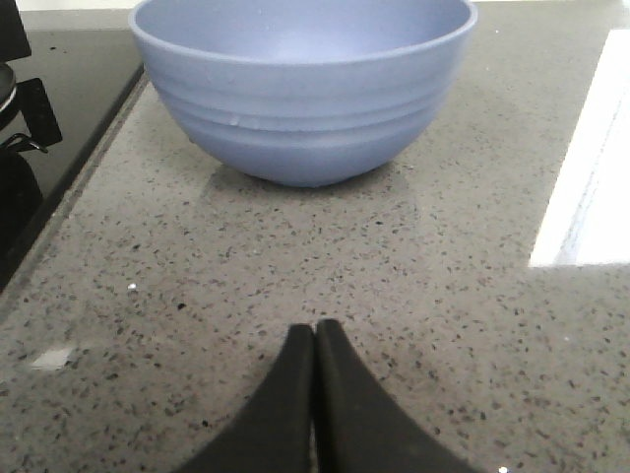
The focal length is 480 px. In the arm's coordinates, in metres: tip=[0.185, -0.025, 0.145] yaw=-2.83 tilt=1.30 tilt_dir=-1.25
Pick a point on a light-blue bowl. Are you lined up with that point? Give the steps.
Light-blue bowl: pixel (302, 93)
Spot straight below the gripper: (325, 429)
Error right in the image ≈ -0.003 m
Error up in the image ≈ 0.088 m
Image right, in the arm's axes = (cos(yaw), sin(yaw)) = (cos(-2.83), sin(-2.83)) = (-0.952, -0.307)
Image up, in the arm's axes = (-sin(yaw), cos(yaw)) = (0.307, -0.952)
Move = error right * image right + error up * image up = -0.003 * (-0.952, -0.307) + 0.088 * (0.307, -0.952) = (0.030, -0.083) m
Target = tip + move = (0.185, -0.025) + (0.030, -0.083) = (0.215, -0.108) m
Distance to move = sqrt(0.030^2 + (-0.083)^2) = 0.088 m
Lined up (within 0.02 m)? 0.088 >= 0.02, so no
